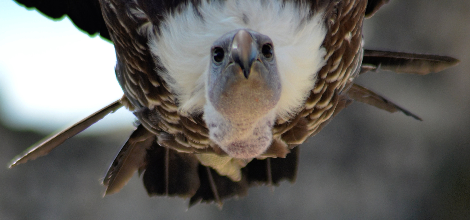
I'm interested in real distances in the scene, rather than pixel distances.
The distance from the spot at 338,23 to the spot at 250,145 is 17.2 centimeters.
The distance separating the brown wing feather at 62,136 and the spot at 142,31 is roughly 22.0 centimeters.
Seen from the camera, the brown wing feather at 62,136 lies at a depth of 63.4 centimeters.
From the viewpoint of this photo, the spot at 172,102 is 52.6 centimeters away.
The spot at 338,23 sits 52.7 centimeters from the camera.
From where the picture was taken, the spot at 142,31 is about 50.4 centimeters away.
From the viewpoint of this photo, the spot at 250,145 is 48.1 centimeters away.
